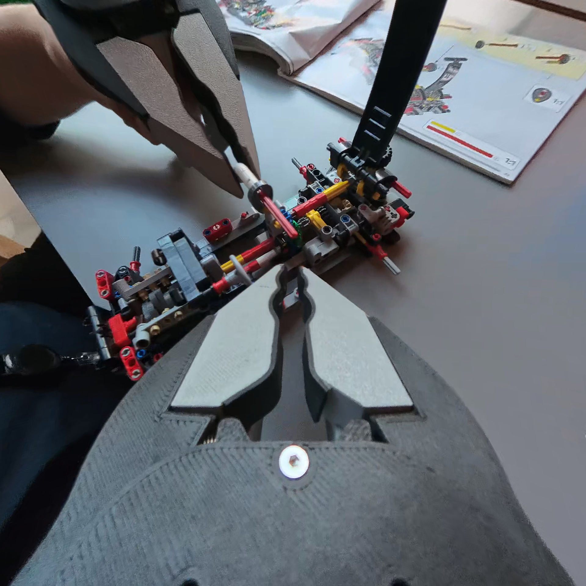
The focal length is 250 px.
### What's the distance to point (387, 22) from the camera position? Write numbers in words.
two hundred ninety-nine millimetres

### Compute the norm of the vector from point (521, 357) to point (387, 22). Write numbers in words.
three hundred ninety-seven millimetres

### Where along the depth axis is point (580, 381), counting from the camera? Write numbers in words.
one hundred fifty-two millimetres

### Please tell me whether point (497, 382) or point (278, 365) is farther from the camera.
point (497, 382)

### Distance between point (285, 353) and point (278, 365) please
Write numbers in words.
ninety-seven millimetres

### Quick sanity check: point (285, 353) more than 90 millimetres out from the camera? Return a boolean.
true

